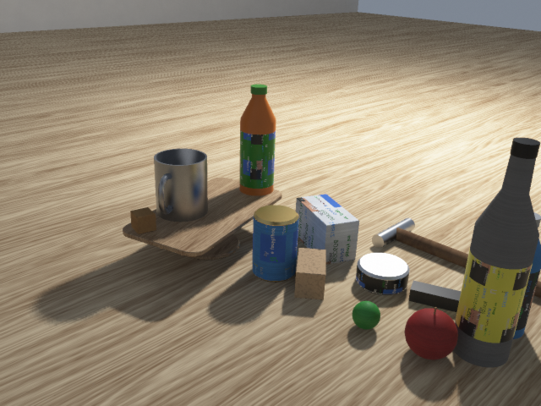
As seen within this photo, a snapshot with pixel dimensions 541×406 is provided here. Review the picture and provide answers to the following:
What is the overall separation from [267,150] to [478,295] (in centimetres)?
47.0

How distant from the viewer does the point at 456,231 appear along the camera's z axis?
1.11 m

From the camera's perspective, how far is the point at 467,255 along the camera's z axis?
97.1 centimetres

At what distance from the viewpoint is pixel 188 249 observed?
85.5 centimetres

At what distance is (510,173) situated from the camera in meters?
0.66

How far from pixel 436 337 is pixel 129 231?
498 mm

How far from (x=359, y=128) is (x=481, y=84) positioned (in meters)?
1.06

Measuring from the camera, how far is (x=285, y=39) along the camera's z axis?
373.9 centimetres

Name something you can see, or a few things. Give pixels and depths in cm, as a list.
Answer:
- mug (181, 184): 91.7 cm

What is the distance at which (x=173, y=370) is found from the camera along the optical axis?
0.71m

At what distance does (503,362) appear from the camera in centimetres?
74.2

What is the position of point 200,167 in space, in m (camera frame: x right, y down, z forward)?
(-0.116, -0.060, 0.925)

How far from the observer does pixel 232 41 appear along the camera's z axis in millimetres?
3575

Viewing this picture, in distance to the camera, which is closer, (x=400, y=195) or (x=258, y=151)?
(x=258, y=151)

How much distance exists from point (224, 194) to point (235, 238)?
0.282 feet

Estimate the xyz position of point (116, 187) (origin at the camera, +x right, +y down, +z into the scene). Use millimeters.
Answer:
(-351, -36, 1265)

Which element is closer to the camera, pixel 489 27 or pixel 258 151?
pixel 258 151

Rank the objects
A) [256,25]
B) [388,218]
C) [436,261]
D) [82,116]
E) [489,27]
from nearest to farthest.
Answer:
[436,261] < [388,218] < [82,116] < [256,25] < [489,27]
